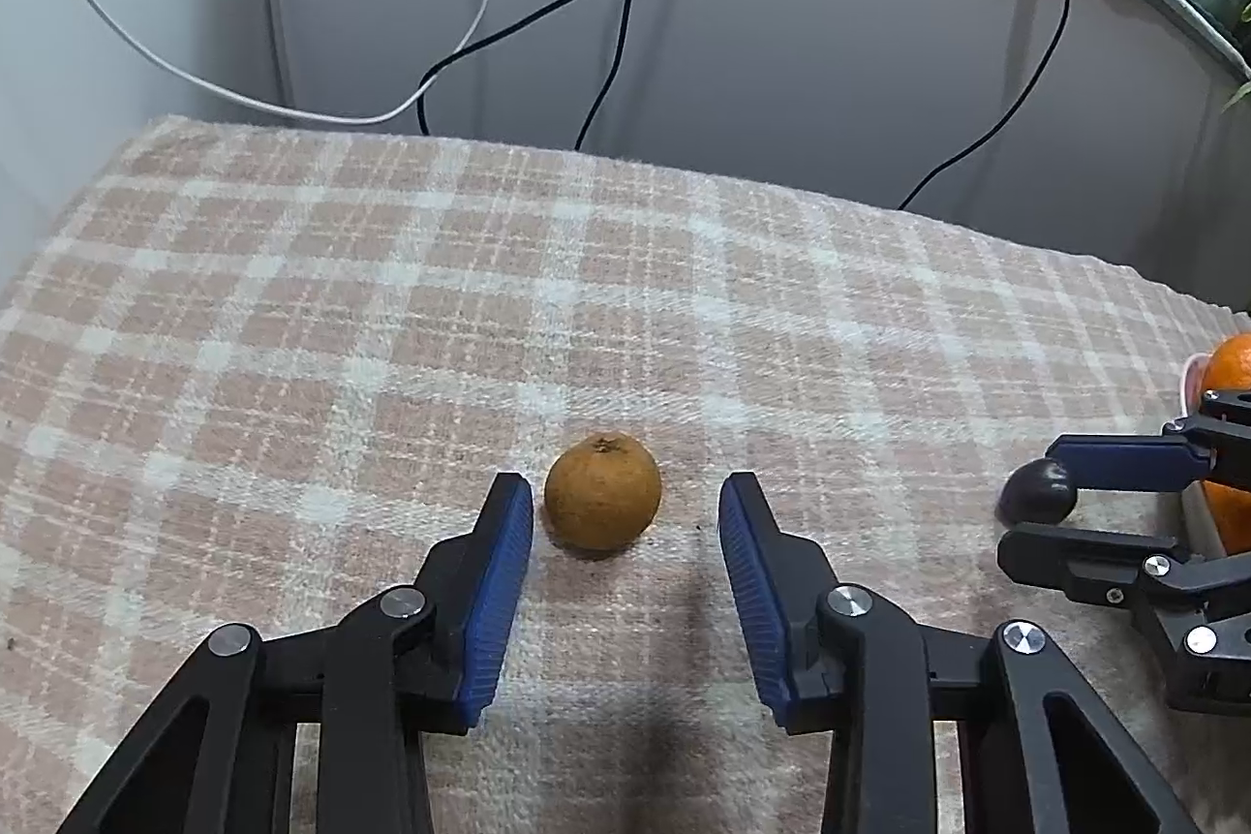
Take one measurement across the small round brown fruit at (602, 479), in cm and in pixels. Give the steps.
True size: about 2.5 cm
Edge pixels: (602, 434), (602, 550)
Size in the image = 550 - 434 = 116 px
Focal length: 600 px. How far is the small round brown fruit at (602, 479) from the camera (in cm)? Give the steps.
Distance from the camera = focal length * true size / size in the image = 600 * 2.5 / 116 = 12.9 cm
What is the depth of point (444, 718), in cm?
6.3
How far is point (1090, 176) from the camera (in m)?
0.396
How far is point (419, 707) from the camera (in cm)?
6.3
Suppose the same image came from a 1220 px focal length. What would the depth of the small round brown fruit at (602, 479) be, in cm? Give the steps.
Distance from the camera = focal length * true size / size in the image = 1220 * 2.5 / 116 = 26.3 cm
